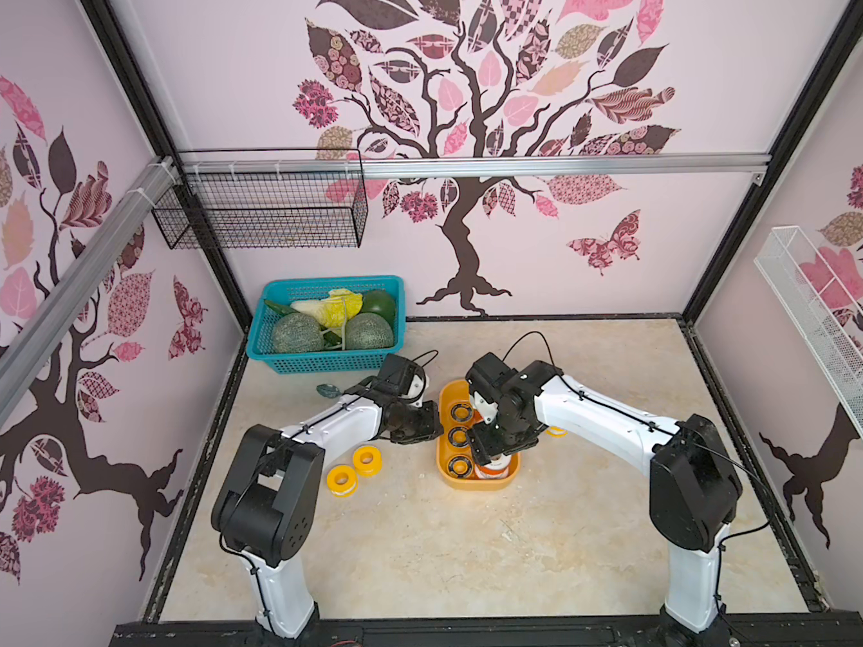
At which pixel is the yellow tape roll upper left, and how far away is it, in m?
(368, 461), 0.962 m
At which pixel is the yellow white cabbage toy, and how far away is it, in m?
(332, 312), 1.131 m
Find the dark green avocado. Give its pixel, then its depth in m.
(380, 301), 1.158 m
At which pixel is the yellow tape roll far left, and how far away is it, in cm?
(342, 481), 93.2 cm
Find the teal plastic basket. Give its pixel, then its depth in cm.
(264, 353), 108.7 cm
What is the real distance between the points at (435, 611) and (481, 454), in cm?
27.9
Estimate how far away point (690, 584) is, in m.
0.59
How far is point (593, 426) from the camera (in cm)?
57.8
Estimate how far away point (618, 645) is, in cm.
74.8
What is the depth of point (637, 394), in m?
1.08
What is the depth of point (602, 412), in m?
0.57
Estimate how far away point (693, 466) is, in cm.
55.7
